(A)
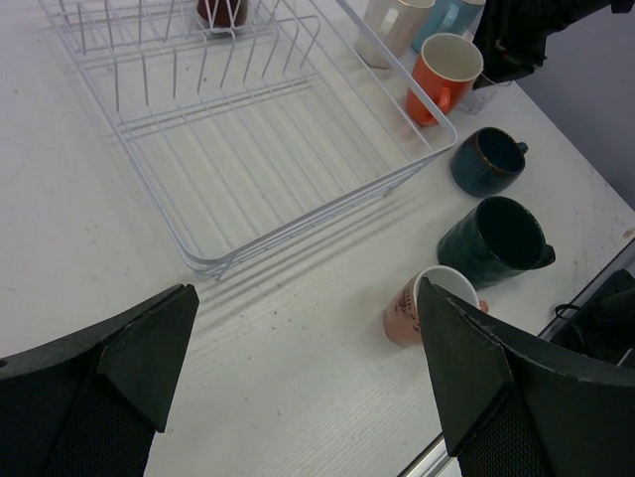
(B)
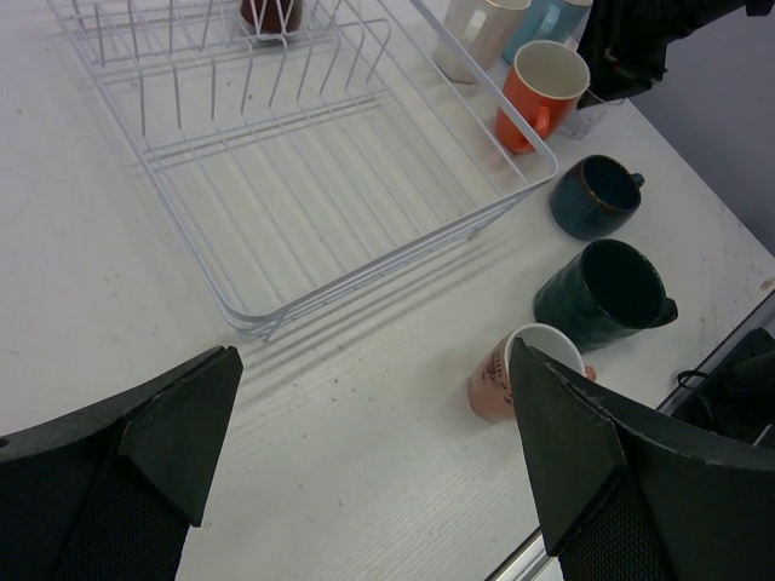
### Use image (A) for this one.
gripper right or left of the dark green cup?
left

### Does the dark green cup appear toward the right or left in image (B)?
right

